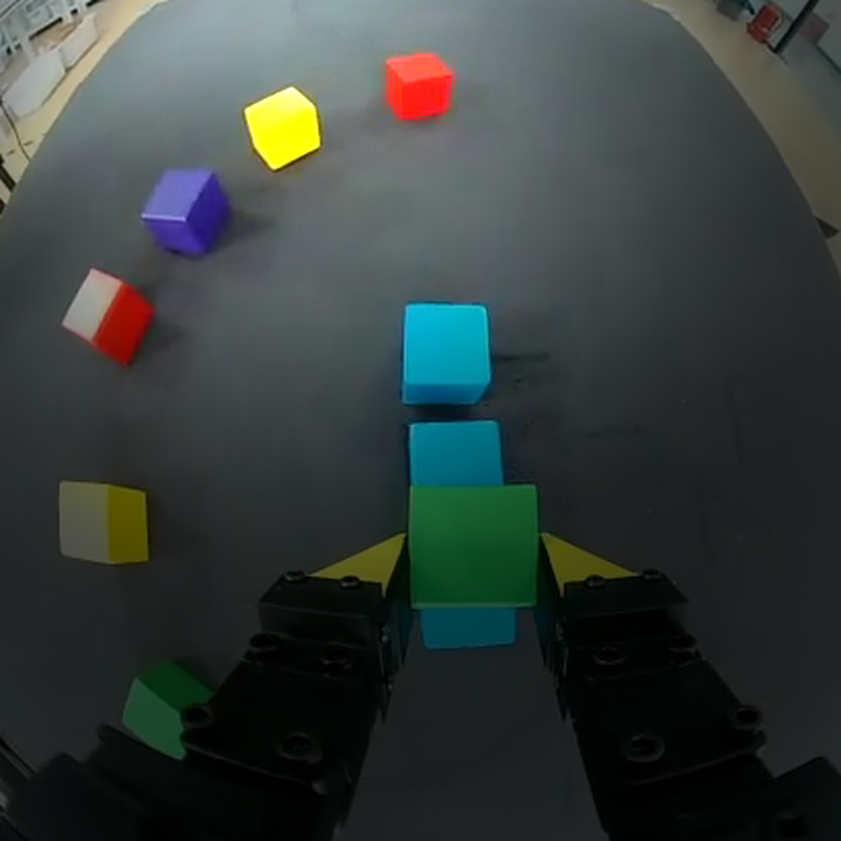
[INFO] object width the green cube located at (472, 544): 0.03 meters
